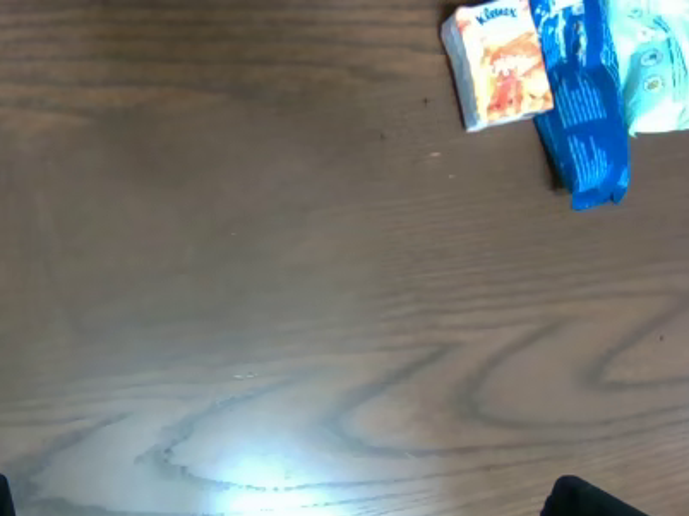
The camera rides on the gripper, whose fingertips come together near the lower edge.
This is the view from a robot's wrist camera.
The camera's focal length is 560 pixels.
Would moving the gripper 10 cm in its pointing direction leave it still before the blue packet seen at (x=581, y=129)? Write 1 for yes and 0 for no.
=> 1
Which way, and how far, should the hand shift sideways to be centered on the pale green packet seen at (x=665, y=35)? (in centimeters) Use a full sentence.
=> For the fingers to line up with the pale green packet seen at (x=665, y=35), the hand should shift 26 cm to the right.
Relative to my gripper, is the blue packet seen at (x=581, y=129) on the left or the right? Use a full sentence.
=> To reach the blue packet seen at (x=581, y=129), the hand has to go right.
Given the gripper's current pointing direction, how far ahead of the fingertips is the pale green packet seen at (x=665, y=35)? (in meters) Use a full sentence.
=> Ignoring sideways offset, the pale green packet seen at (x=665, y=35) is ahead of the fingertips along the gripper's pointing direction by 0.35 m.
